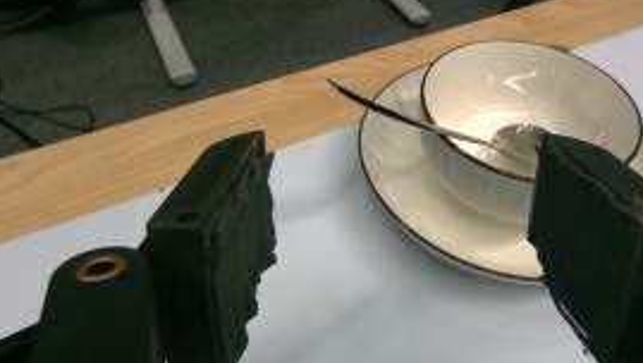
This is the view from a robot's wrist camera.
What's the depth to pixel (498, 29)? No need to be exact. 0.5 m
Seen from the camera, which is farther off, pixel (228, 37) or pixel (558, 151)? Pixel (228, 37)
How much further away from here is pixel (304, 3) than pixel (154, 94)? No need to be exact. 0.3 m
